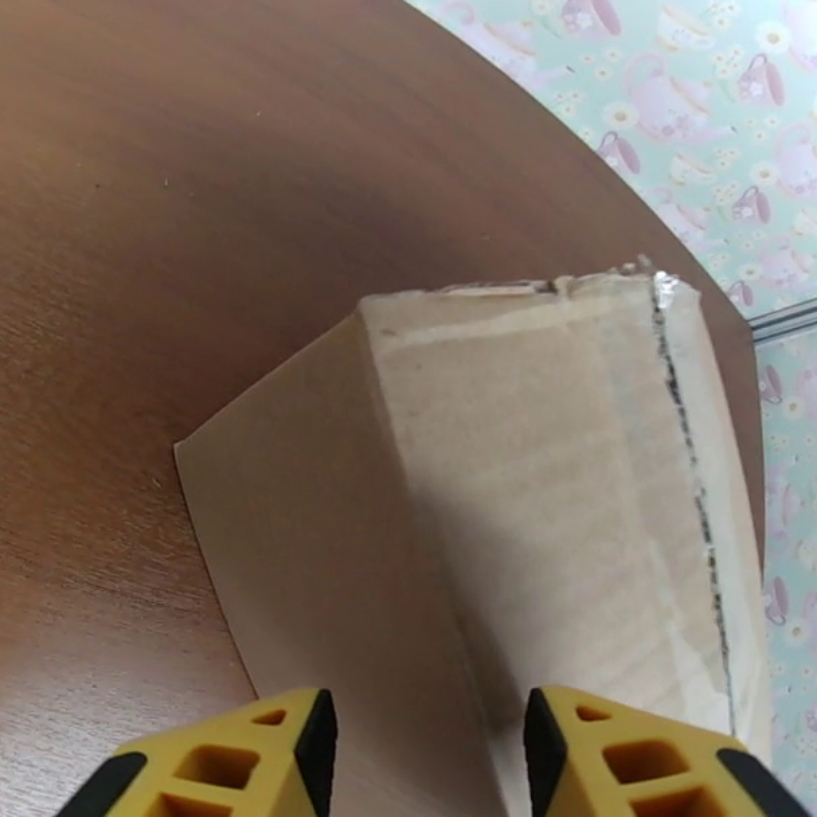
Compute the depth of the box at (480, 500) in camera coordinates. Give it in mm. No need to be exact. Tell me briefly.
Depth: 96 mm.
For this frame, decide whether the end effector is aligned with the box to within 10 mm.
No
